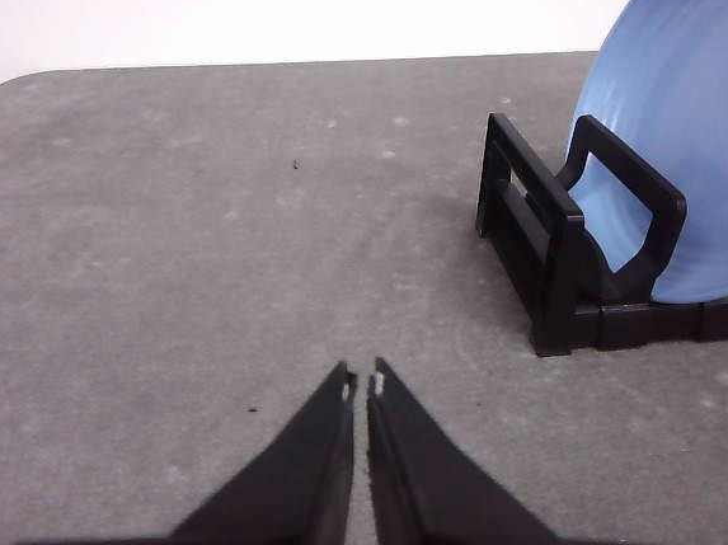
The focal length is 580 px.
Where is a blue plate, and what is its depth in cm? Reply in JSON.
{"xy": [667, 87], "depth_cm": 33.4}
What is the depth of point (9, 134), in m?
0.536
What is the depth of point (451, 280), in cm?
33.6
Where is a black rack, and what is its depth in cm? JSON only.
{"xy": [582, 304], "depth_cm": 28.1}
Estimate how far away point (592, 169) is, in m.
0.339
